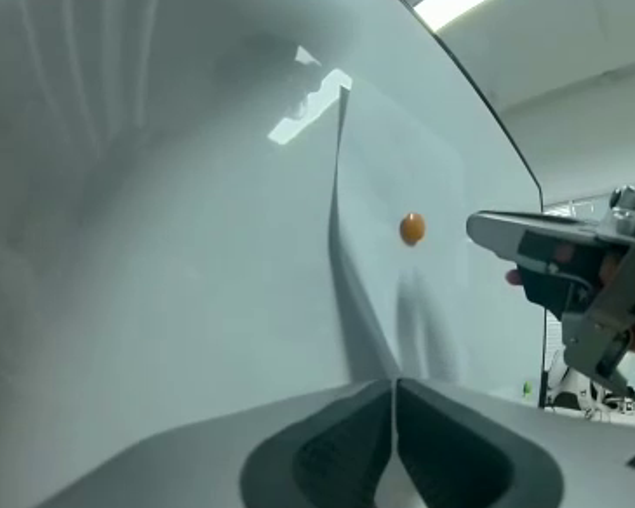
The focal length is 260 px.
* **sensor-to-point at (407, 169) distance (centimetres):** 26.9
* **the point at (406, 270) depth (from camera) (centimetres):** 25.0
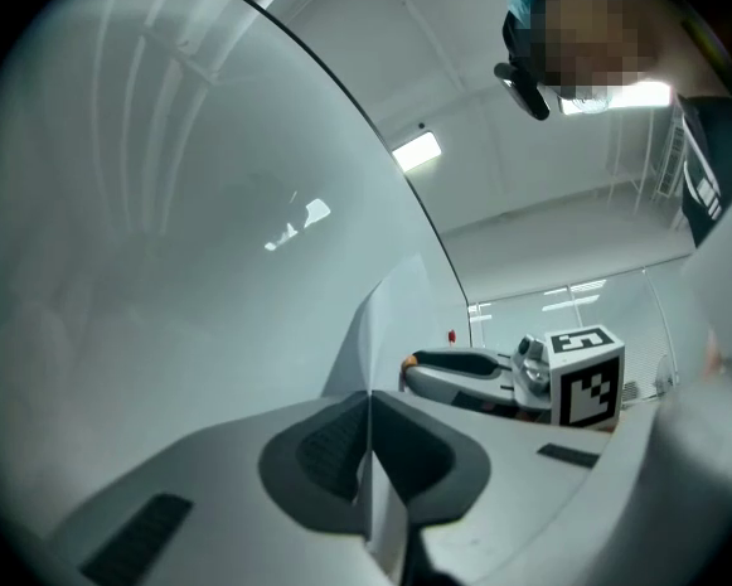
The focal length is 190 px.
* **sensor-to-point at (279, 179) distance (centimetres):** 11.5
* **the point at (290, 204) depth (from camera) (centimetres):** 12.0
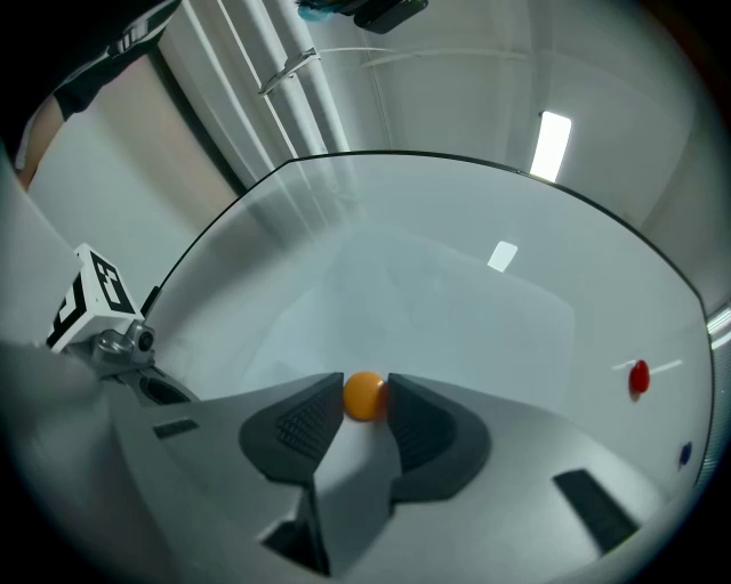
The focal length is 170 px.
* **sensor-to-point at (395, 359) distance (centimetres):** 11.0
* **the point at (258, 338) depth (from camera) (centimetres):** 14.5
